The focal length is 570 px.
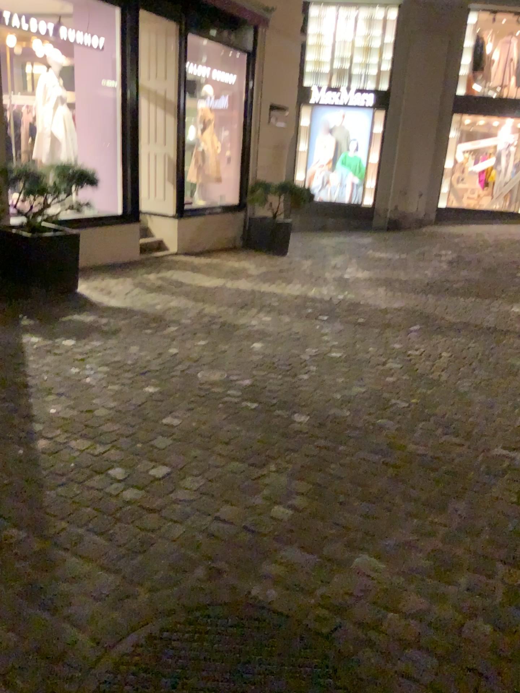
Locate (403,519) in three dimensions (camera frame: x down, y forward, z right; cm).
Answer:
(69, 217, 55)

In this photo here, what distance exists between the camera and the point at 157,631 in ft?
5.26

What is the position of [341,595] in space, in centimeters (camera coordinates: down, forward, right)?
(78, 175, 25)

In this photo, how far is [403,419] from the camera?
3082mm

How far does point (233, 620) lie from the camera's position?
5.41 ft

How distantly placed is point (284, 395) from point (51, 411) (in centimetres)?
130

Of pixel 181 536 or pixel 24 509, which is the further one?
pixel 24 509

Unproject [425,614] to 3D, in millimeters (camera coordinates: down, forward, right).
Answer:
(810, 1683, 489)

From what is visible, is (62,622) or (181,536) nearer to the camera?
(62,622)

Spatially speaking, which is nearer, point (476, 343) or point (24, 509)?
point (24, 509)

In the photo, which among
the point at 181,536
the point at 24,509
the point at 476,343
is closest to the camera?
the point at 181,536

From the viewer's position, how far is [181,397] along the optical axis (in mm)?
3291

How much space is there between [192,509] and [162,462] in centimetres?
40

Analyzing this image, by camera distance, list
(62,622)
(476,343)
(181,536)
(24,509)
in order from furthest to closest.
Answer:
(476,343), (24,509), (181,536), (62,622)

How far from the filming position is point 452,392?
3502mm

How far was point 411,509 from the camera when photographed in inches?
88.4

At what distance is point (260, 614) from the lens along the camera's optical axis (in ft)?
5.49

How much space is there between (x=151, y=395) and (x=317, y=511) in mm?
1429

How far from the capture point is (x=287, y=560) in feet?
6.26

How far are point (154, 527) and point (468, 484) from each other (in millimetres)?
1321

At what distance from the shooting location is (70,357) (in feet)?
13.0

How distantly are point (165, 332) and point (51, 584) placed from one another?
3.03m

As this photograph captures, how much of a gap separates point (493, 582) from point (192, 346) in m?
2.88
